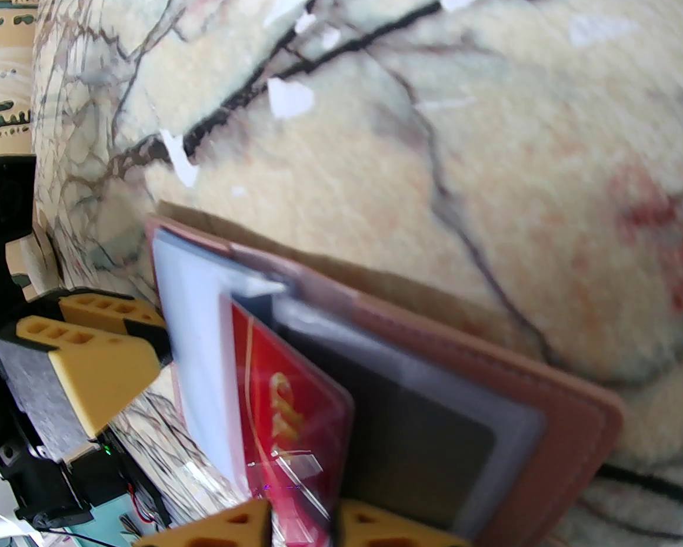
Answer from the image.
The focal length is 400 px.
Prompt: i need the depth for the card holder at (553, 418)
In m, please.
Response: 0.056 meters

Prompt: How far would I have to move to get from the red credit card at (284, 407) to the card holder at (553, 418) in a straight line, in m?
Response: 0.058 meters

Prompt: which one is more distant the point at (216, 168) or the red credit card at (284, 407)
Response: The point at (216, 168)

